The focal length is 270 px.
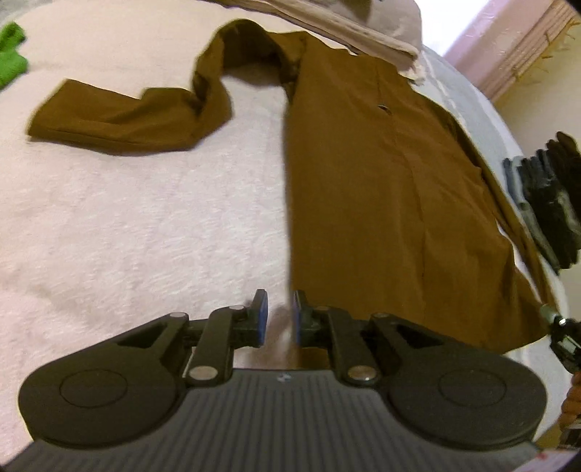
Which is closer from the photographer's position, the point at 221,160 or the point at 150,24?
the point at 221,160

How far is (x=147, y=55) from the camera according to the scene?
0.929 ft

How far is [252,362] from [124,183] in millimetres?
176

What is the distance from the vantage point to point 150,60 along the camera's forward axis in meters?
0.281

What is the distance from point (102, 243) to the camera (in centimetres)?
16.7

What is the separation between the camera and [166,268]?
17.9 centimetres

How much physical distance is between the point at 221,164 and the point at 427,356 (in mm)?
224

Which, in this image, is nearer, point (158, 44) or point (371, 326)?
point (371, 326)

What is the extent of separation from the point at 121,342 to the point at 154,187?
0.540 ft

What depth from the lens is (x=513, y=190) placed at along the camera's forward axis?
19.66 inches

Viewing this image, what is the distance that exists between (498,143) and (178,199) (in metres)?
0.949

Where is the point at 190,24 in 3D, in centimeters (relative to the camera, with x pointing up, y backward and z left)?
(37.2, -35.6, 17.6)

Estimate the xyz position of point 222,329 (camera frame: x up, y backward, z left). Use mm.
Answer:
(-34, -86, 23)

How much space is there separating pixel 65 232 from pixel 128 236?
0.057 m

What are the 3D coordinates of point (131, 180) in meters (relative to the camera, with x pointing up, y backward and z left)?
(0.042, -0.200, 0.134)

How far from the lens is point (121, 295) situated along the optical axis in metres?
0.156

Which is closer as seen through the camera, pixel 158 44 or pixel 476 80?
pixel 158 44

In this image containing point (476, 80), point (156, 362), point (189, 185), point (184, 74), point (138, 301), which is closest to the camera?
point (156, 362)

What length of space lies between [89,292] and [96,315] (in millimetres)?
18

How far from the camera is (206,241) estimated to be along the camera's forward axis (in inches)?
7.89

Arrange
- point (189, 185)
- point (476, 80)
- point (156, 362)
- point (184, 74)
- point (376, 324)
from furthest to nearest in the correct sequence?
point (476, 80)
point (184, 74)
point (189, 185)
point (376, 324)
point (156, 362)

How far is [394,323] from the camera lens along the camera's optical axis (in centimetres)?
8.6

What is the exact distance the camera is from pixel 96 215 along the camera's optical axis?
0.574ft
